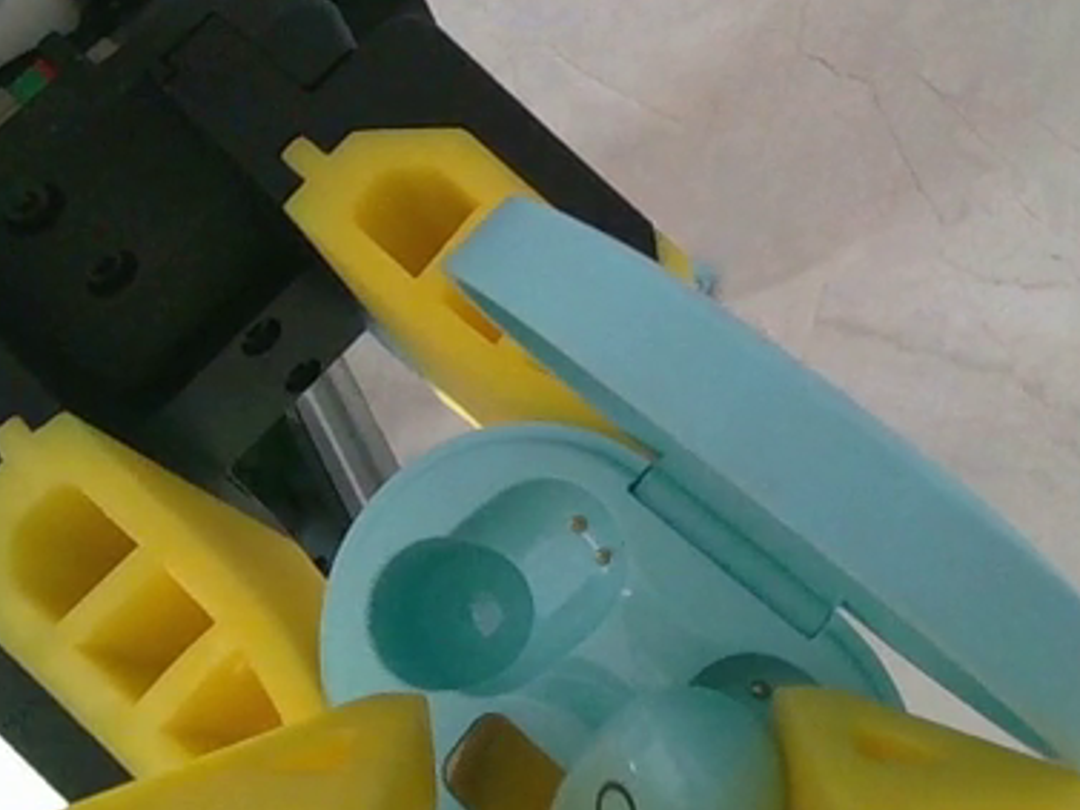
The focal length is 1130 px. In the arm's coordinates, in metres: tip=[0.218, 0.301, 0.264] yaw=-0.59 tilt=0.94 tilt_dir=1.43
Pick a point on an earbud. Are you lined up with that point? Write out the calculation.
Earbud: pixel (660, 805)
Spot straight below the gripper: (600, 751)
Offset right in the picture ≈ 0.010 m
Offset up in the picture ≈ -0.004 m
Picture right, in the arm's axes = (cos(yaw), sin(yaw)) = (cos(-0.59), sin(-0.59)) = (0.831, -0.556)
Picture up, in the arm's axes = (-sin(yaw), cos(yaw)) = (0.556, 0.831)
Move = offset right × picture right + offset up × picture up = 0.010 × (0.831, -0.556) + (-0.004) × (0.556, 0.831) = (0.006, -0.009) m
Goal = tip + move = (0.218, 0.301) + (0.006, -0.009) = (0.224, 0.292) m
Distance to move = √(0.006² + (-0.009)²) = 0.011 m
Lined up (within 0.02 m)? 0.011 < 0.02, so yes
